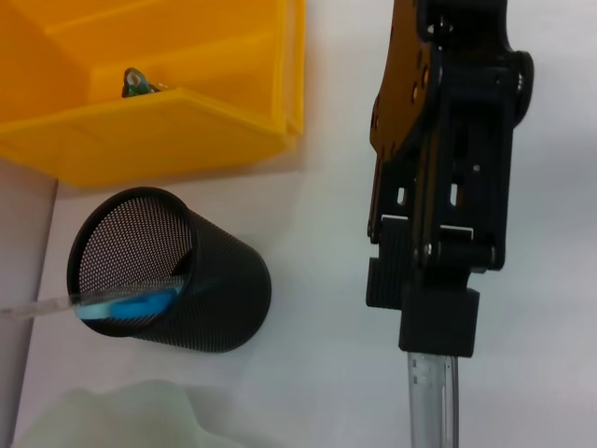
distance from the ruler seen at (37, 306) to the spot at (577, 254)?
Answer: That's roughly 29.1 cm.
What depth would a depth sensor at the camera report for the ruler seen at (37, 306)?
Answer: I'd say 28.0 cm.
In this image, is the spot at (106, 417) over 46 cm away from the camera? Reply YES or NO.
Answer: NO.
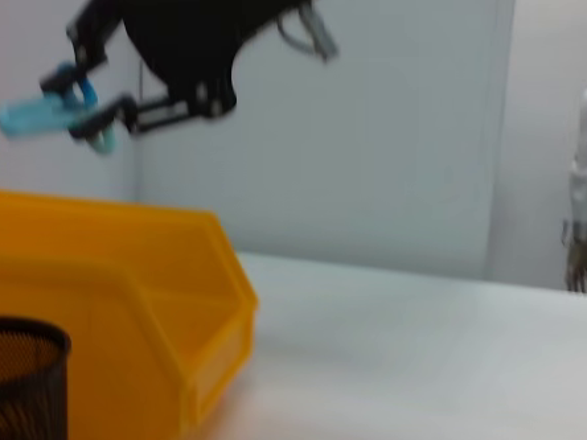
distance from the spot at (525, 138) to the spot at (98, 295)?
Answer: That's roughly 242.5 cm.
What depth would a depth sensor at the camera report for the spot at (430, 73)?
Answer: I'd say 83.6 cm.
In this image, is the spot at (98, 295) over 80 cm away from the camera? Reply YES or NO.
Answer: NO.
